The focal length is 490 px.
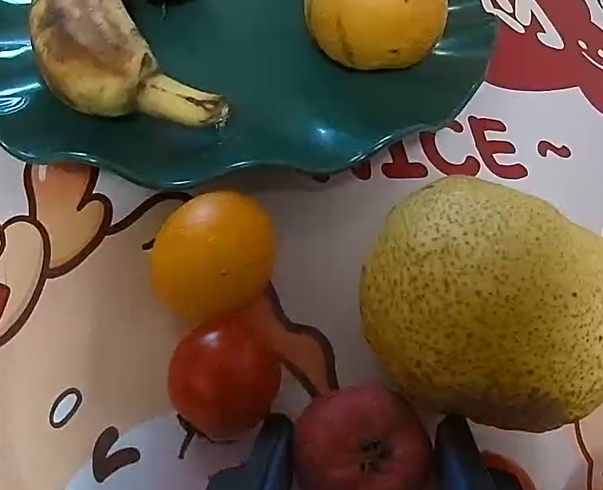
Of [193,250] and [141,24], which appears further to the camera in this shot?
[141,24]

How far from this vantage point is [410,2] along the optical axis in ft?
0.50

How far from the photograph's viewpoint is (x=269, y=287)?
145 millimetres

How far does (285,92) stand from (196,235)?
0.08 metres

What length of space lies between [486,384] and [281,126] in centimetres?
10.5

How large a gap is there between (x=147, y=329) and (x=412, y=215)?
3.15 inches

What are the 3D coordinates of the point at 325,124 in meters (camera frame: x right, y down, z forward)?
(0.007, -0.040, 0.157)

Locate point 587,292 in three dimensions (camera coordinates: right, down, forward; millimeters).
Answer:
(55, 8, 84)

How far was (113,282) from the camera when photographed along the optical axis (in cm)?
13.8

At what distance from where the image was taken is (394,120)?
153mm

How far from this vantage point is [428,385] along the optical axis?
9.5cm

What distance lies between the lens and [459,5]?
0.20 meters

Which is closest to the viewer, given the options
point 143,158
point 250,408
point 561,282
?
point 561,282

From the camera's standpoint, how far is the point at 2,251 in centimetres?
13.6

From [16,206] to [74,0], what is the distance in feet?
0.23

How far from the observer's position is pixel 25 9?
17.2cm

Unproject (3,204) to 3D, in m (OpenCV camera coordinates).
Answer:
(-0.100, -0.016, 0.143)

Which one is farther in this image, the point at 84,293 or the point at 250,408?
the point at 84,293

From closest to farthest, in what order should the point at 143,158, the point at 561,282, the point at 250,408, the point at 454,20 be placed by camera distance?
the point at 561,282 → the point at 250,408 → the point at 143,158 → the point at 454,20

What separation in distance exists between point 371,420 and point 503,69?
0.632ft

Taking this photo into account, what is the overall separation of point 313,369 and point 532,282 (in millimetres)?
71

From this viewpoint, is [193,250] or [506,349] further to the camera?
[193,250]

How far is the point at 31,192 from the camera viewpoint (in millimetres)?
147
